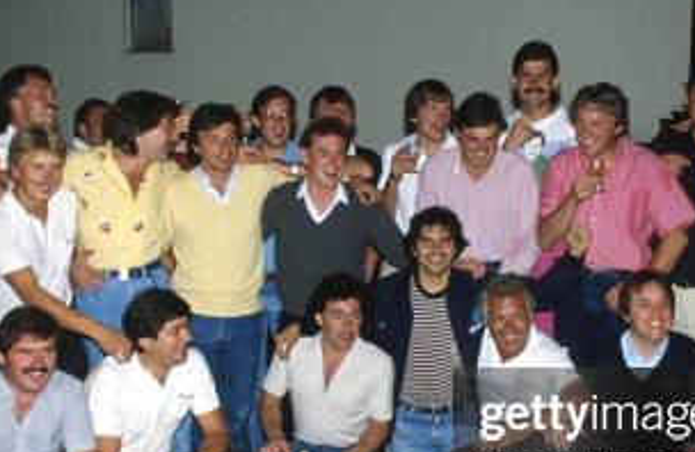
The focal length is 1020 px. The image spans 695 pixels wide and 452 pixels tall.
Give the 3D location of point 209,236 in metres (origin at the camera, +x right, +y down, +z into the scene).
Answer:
(-0.73, 0.06, 5.35)

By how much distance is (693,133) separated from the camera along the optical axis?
5687 millimetres

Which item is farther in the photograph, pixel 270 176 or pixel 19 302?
pixel 270 176

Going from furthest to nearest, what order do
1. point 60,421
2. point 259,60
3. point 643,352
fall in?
point 259,60 > point 643,352 > point 60,421

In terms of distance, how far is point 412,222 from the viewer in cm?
540

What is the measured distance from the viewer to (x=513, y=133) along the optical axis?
19.7ft

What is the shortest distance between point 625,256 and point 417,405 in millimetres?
1362

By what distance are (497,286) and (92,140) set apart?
441cm

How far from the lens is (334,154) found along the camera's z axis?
17.8 feet

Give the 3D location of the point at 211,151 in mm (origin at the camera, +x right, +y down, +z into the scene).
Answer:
(-709, -384, 5314)

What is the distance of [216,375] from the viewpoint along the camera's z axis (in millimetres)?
5515

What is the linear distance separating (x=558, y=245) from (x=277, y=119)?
73.5 inches

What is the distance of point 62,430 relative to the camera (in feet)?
14.2

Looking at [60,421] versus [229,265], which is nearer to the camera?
[60,421]

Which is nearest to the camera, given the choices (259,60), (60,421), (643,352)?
(60,421)

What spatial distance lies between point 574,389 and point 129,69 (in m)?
7.70

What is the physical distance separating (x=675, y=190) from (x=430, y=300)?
1.39m

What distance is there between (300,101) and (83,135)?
2.98 meters

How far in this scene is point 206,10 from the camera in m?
11.0

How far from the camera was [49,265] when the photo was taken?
15.5 ft

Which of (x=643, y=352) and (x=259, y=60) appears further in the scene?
(x=259, y=60)

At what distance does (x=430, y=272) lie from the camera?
213 inches

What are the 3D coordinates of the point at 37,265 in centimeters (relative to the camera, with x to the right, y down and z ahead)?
(-143, 19, 466)
